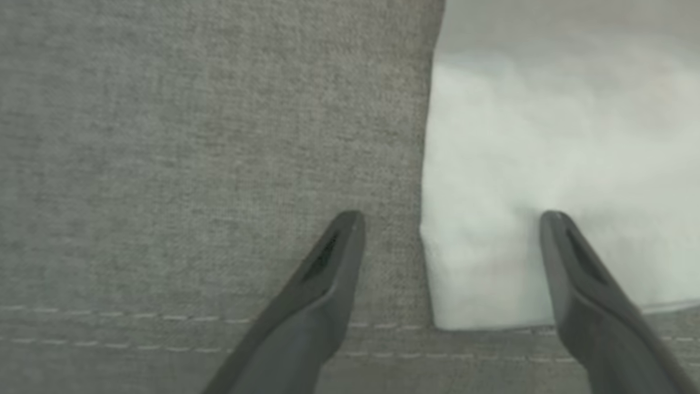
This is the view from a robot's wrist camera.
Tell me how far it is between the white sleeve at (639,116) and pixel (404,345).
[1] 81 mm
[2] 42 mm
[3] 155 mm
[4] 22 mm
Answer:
1
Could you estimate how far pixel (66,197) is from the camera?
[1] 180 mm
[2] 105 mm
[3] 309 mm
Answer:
2
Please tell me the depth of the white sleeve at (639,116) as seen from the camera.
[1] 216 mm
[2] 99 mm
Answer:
2
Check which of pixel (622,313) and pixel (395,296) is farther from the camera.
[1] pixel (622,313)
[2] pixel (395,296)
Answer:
2
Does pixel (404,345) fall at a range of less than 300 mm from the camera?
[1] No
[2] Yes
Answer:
2
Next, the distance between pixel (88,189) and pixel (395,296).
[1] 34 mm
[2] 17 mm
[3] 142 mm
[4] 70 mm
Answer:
4
